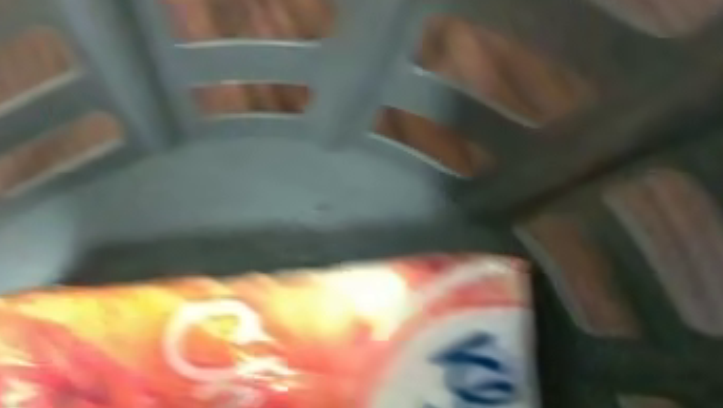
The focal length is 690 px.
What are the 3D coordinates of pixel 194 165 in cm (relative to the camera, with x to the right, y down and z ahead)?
(-2.8, -0.6, 11.2)

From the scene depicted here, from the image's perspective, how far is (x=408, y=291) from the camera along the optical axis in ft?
0.29

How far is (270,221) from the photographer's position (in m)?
0.11

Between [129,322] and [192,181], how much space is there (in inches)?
1.32

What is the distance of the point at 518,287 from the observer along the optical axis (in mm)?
91

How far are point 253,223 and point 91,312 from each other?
3.6cm

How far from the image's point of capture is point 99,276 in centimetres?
11.0

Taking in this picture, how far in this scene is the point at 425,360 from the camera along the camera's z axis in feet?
0.29

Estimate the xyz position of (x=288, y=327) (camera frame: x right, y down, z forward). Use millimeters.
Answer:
(-10, 16, 87)

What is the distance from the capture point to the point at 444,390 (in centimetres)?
8.9

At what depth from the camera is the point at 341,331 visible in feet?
0.29

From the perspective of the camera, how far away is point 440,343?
89 millimetres

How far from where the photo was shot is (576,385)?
11.9 cm

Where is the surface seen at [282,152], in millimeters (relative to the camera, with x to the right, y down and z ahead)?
(-13, -9, 115)
